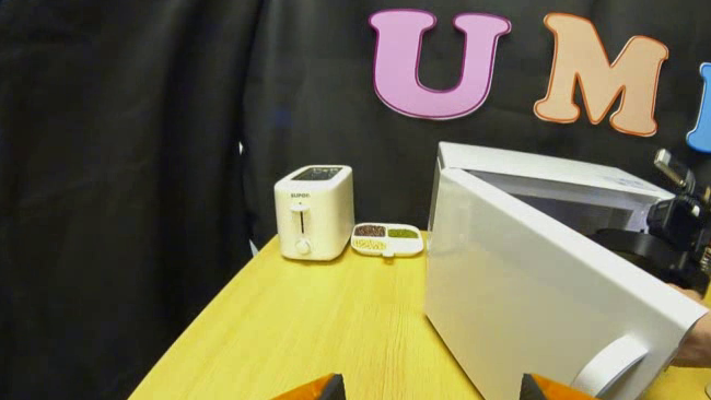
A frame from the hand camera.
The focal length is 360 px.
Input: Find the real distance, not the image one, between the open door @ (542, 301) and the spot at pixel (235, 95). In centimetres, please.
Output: 75.7
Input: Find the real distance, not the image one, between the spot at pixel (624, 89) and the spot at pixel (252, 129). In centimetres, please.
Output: 88.2
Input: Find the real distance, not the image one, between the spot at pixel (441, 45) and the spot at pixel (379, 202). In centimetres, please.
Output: 44.2
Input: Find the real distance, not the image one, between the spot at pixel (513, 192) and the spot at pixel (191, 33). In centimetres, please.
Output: 68.1
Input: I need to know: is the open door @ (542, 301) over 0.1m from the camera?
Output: Yes.
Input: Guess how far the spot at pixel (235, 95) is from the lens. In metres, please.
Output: 0.740
